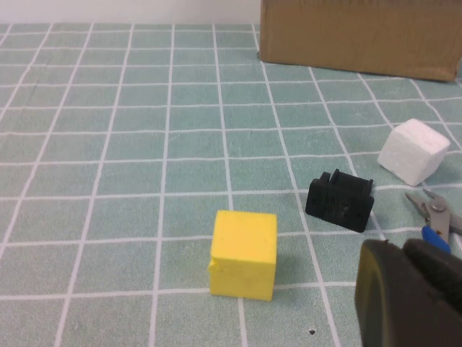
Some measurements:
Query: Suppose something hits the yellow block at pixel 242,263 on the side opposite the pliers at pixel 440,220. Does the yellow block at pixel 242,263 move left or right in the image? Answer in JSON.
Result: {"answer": "right"}
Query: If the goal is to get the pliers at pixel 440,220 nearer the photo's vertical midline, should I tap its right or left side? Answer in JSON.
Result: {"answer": "right"}
